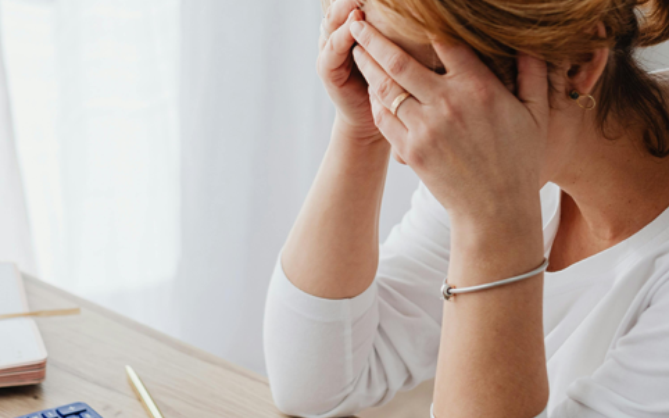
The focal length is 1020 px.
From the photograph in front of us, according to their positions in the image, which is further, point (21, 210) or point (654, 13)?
point (21, 210)

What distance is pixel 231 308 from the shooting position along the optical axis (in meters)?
2.42

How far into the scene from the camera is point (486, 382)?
903 millimetres

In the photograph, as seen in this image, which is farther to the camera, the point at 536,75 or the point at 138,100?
the point at 138,100

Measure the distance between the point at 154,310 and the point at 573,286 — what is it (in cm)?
134

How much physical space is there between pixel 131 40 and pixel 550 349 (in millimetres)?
1193

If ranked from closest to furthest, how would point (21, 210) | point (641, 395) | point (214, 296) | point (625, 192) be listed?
point (641, 395) < point (625, 192) < point (21, 210) < point (214, 296)

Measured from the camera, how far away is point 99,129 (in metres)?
2.03

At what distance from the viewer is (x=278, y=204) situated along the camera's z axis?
2564 millimetres

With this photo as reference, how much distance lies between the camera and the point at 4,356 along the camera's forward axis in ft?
3.47

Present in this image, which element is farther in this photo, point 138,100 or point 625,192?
point 138,100

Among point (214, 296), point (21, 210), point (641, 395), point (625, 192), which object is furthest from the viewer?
point (214, 296)

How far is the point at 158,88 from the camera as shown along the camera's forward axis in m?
2.11

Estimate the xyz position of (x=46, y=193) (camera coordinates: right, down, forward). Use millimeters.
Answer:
(-572, -29, 1992)

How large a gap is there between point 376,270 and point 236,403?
22cm

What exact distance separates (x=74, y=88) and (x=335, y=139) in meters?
0.99

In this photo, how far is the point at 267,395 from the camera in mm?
1120

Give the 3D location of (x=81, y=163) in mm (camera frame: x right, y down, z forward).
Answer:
(-510, -91, 2021)

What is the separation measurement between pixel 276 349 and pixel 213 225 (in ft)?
4.07

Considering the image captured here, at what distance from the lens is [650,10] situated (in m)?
1.03

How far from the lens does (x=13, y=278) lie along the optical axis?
123 centimetres

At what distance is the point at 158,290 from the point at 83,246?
0.24m

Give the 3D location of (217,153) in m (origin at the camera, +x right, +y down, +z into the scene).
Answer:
(-0.26, -0.12, 2.28)
